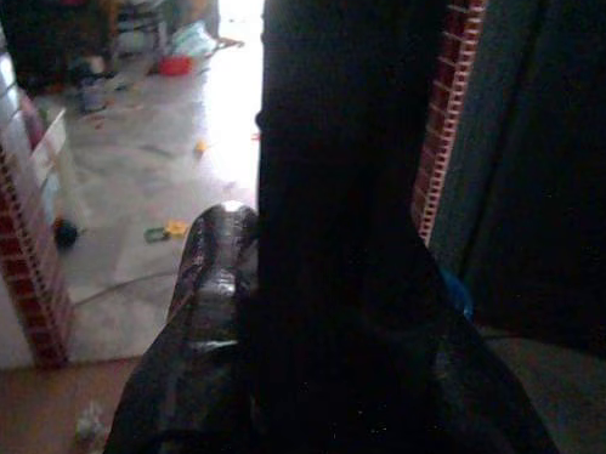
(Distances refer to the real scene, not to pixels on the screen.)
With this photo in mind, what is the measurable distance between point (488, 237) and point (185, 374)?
3.761ft

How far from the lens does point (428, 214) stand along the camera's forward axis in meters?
1.11

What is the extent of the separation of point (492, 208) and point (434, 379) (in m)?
1.10

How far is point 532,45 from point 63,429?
3.738ft

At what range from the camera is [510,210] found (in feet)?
3.53

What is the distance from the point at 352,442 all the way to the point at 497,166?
3.487 ft

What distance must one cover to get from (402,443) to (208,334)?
0.03 metres

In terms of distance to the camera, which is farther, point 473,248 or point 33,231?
point 473,248

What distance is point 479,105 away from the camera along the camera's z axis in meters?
0.98

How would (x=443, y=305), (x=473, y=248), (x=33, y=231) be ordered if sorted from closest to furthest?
(x=443, y=305)
(x=33, y=231)
(x=473, y=248)

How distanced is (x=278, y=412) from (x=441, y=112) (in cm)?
103.2

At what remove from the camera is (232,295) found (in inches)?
2.57

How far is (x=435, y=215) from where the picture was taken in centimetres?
110.6

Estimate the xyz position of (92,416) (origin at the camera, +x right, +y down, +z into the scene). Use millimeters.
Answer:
(-406, 368, 920)

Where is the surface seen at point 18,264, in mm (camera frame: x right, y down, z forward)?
(-540, 70, 906)

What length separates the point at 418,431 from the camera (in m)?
0.06

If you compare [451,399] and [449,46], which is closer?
[451,399]

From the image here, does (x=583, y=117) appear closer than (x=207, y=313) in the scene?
No

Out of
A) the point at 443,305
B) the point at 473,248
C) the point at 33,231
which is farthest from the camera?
the point at 473,248

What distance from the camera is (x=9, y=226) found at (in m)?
0.87

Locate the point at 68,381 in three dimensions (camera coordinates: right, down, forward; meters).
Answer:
(-0.506, 0.334, 1.027)

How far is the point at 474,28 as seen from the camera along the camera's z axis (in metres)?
0.91

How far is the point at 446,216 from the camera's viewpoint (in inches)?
43.70
